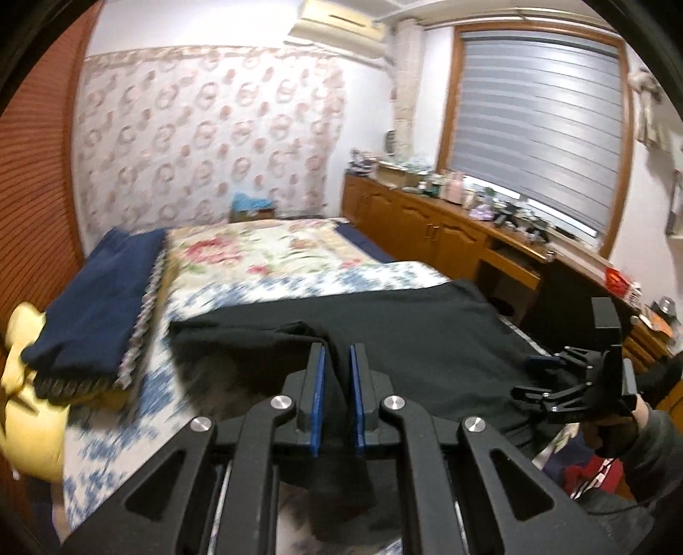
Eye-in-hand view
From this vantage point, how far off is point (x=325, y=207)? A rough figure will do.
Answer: About 2.40 metres from the camera.
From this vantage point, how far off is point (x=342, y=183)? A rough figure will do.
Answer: About 2.36 metres from the camera.
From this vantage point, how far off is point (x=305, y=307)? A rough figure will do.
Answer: About 0.38 metres from the camera.
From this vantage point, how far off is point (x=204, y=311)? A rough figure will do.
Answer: About 0.34 metres from the camera.
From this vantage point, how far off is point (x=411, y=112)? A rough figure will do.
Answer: About 1.88 metres from the camera.
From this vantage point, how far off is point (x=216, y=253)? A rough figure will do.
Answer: About 1.09 metres from the camera.
